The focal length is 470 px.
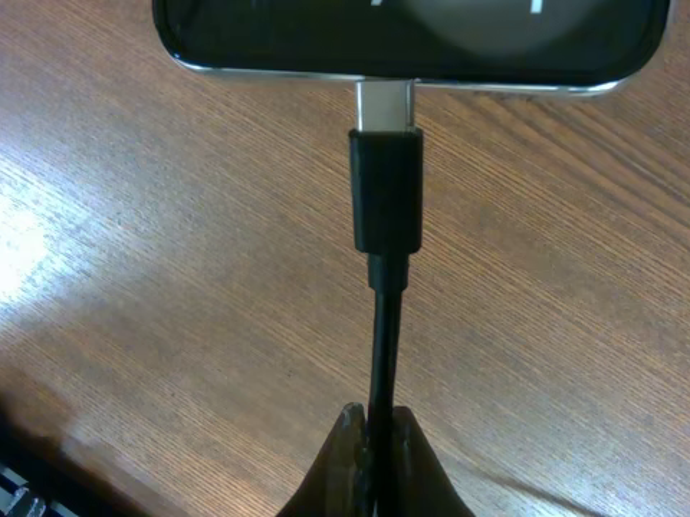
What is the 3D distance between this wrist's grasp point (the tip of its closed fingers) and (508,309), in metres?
0.188

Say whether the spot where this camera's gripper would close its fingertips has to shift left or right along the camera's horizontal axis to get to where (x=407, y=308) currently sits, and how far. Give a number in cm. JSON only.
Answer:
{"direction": "right", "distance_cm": 2.9}

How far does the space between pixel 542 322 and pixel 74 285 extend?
0.293 meters

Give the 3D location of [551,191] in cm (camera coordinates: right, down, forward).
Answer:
(11.7, -3.8, 25.5)

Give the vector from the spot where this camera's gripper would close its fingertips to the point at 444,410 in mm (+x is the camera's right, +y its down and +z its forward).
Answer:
(51, 55, 176)

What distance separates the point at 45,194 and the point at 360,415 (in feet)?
1.018

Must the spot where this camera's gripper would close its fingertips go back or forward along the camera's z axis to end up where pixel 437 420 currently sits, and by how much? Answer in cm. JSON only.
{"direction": "forward", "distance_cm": 17.7}

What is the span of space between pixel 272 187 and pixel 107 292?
0.128 metres

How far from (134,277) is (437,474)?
28.2 centimetres

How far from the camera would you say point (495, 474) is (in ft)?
0.872

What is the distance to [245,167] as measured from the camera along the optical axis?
28.9 centimetres

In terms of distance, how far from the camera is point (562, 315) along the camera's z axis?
256 millimetres

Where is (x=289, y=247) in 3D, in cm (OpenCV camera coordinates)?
(-3.3, -0.7, 28.5)

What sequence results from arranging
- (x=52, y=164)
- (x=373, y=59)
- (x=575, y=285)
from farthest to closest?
(x=52, y=164) → (x=575, y=285) → (x=373, y=59)

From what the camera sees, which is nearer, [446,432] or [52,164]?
[446,432]

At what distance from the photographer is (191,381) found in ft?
0.986

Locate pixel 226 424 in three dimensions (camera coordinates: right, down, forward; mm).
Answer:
(-73, 103, 297)

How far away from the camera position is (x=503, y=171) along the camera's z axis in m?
0.260

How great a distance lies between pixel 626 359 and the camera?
0.250 meters

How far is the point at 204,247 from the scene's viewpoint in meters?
0.296

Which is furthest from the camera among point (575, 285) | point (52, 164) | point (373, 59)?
point (52, 164)

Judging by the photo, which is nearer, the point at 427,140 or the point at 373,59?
the point at 373,59

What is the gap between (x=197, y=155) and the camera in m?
0.295

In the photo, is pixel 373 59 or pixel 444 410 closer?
pixel 373 59

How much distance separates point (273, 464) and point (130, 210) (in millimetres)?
183

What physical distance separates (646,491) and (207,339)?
0.272 meters

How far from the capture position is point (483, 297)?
0.264 metres
